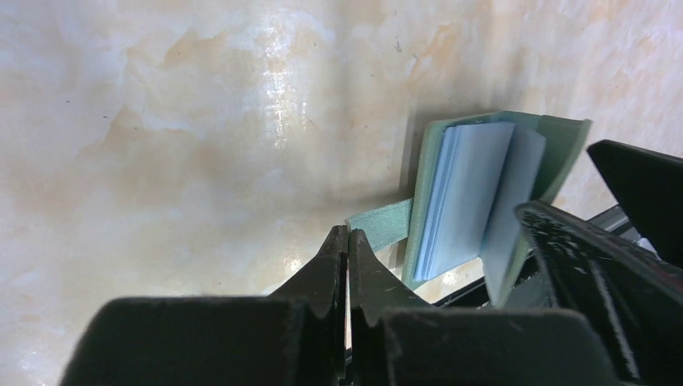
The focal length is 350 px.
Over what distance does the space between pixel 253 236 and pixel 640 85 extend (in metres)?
0.371

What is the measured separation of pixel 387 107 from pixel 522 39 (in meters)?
0.103

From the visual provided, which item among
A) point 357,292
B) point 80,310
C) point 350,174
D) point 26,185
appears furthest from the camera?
point 350,174

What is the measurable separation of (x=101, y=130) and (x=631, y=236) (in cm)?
54.1

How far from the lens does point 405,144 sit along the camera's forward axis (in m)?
0.181

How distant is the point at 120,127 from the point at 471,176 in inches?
6.58

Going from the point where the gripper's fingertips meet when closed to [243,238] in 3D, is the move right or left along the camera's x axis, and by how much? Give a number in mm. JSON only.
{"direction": "left", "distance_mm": 45}

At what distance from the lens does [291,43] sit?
0.129 metres

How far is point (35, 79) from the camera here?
95 mm

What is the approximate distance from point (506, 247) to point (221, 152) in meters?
0.165

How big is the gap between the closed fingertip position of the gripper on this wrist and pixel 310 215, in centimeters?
2.5

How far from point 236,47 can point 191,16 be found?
0.016m

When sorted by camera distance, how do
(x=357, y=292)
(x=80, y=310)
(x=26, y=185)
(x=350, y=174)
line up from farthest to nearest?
(x=350, y=174) > (x=80, y=310) > (x=26, y=185) > (x=357, y=292)

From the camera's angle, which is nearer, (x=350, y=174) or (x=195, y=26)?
(x=195, y=26)

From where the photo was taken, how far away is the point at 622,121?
0.323 m

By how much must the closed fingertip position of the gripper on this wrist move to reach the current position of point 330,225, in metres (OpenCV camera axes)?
(-0.008, -0.003, 0.025)

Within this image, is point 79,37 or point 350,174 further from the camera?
point 350,174

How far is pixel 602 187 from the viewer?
358mm

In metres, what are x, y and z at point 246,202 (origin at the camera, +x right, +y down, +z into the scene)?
(-0.042, 0.004, 0.144)

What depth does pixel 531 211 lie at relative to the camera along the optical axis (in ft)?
0.519

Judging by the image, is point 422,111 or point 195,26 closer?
point 195,26

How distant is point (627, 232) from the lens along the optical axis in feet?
1.408

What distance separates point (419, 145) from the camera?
187 millimetres

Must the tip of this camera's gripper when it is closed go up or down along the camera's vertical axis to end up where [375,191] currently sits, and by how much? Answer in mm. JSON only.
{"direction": "up", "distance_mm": 20}

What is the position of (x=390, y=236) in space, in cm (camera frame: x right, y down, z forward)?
(2.3, 2.4, 19.1)

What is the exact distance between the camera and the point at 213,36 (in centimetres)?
11.4

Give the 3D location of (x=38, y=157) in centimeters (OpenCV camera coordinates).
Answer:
(-9.1, -1.1, 10.1)
